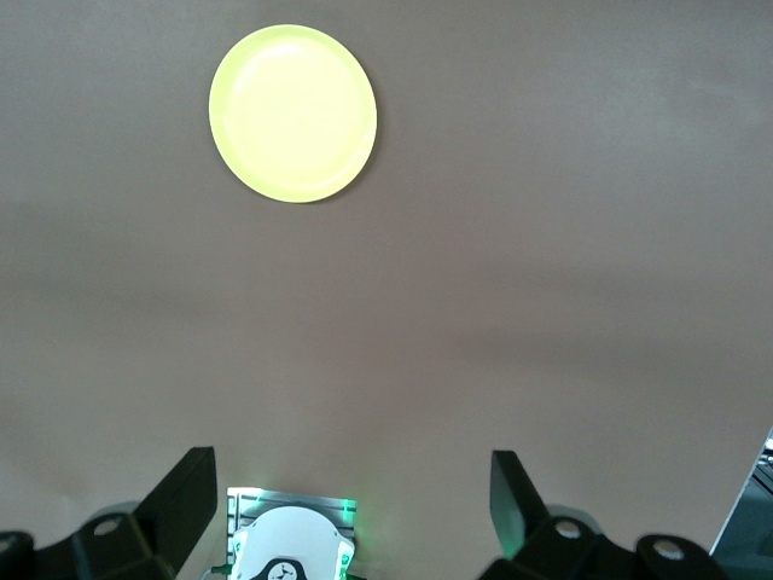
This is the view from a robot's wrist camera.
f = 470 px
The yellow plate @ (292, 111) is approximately 18.2 centimetres in width.
